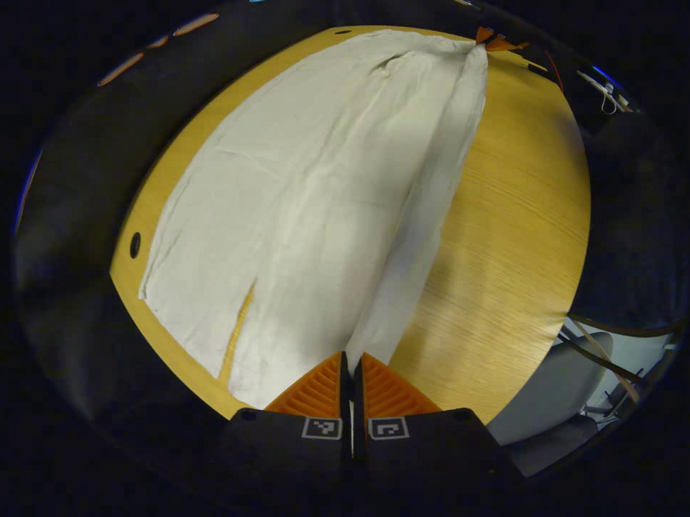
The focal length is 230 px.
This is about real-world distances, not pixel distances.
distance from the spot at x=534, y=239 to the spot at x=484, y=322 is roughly 3.8 inches
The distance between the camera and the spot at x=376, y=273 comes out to 7.1 inches.
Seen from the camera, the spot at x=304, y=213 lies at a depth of 8.0 inches.
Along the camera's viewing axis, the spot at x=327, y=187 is 7.9 inches out.
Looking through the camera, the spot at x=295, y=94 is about 9.9 inches away.
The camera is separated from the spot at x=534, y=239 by 5.9 inches.
